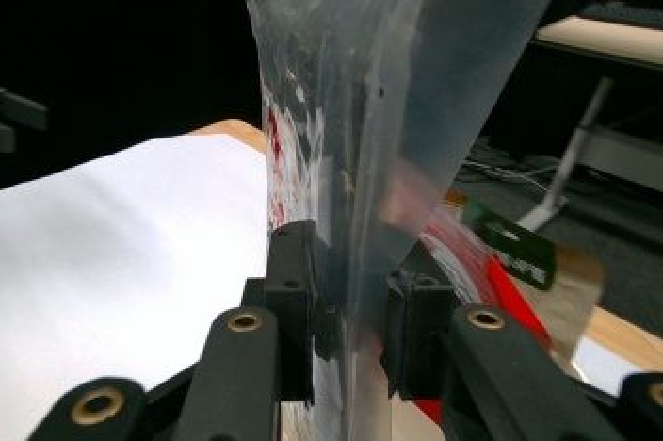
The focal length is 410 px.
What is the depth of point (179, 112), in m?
1.533
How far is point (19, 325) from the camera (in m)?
0.411
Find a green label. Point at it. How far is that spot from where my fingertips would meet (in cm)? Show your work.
Where the fingertips would meet: at (336, 257), depth ≈ 11.2 cm
Green label: at (526, 249), depth ≈ 27.3 cm
Ahead = object depth - fingertip depth = 27.3 - 11.2 = 16.1 cm
Right of the fingertips ≈ 14.0 cm
Down from the fingertips ≈ 0.6 cm
Total distance = sqrt(ahead^2 + right^2 + down^2) = sqrt(16.1^2 + 14.0^2 + 0.6^2) = 21.3 cm
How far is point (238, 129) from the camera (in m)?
0.778
